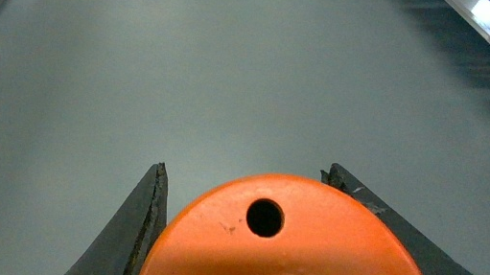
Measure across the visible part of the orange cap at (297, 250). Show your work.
Actual span ≈ 4.2 cm
Opposite edges: (151, 250), (406, 250)
Span in pixels = 406 - 151 = 255 px
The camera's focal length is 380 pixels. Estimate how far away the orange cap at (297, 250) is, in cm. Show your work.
Distance = focal length · actual span / span in pixels = 380 · 4.2 / 255 = 6.3 cm
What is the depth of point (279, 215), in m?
0.065
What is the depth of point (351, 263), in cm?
6.1
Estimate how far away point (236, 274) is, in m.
0.060
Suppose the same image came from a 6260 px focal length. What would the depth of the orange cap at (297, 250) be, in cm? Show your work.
Distance = focal length · actual span / span in pixels = 6260 · 4.2 / 255 = 103.1 cm
